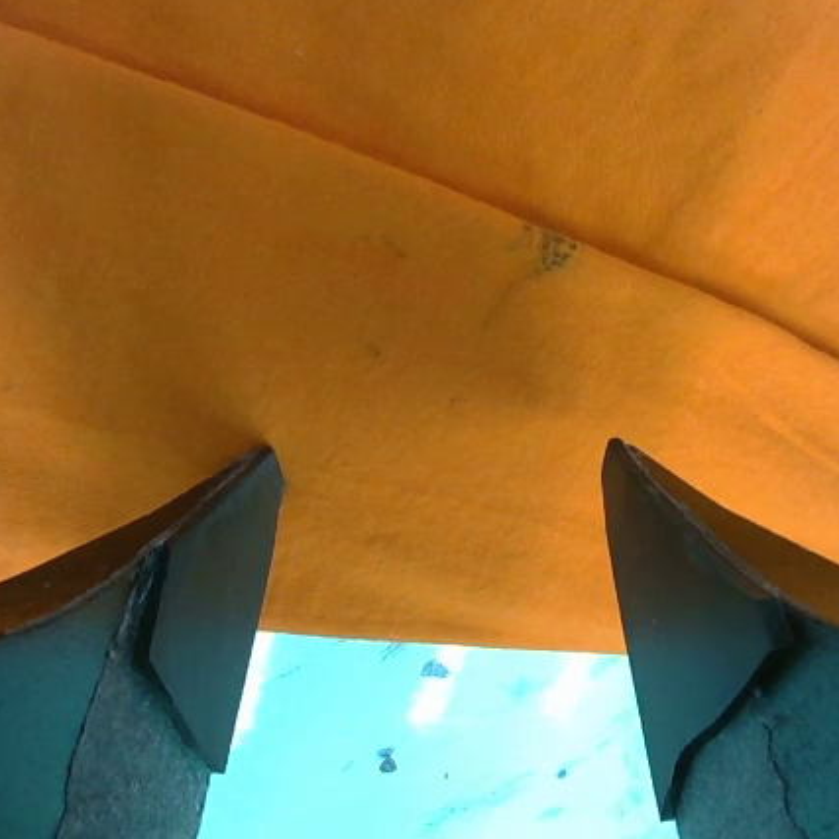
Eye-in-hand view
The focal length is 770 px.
**Question:** Tell me the distance from the viewpoint to the orange cloth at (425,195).
**Answer:** 13.1 centimeters

